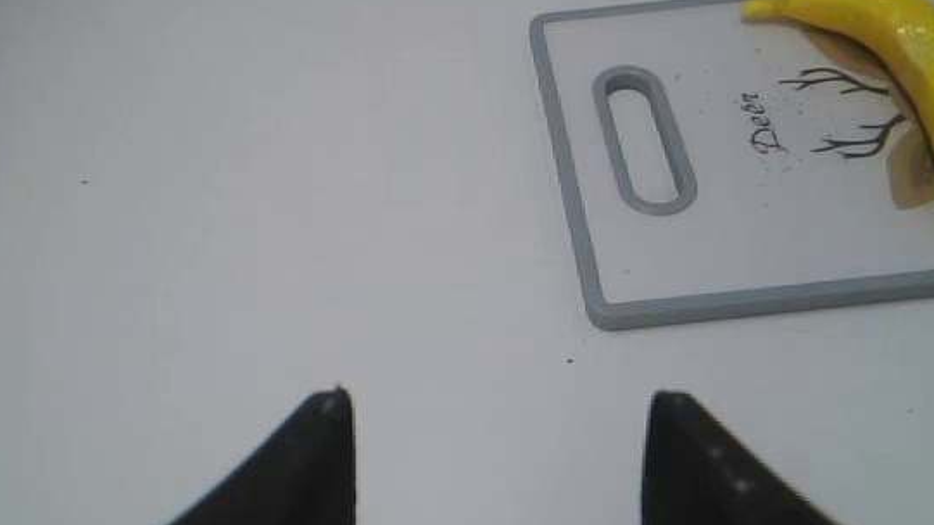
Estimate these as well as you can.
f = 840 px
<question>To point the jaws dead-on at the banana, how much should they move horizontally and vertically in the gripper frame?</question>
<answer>Right: 23.1 cm, up: 0.1 cm.</answer>
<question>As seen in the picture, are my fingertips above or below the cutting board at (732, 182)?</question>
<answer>Below.</answer>
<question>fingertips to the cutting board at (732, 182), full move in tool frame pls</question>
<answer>Right: 12.6 cm, down: 5.8 cm, forward: 32.0 cm.</answer>
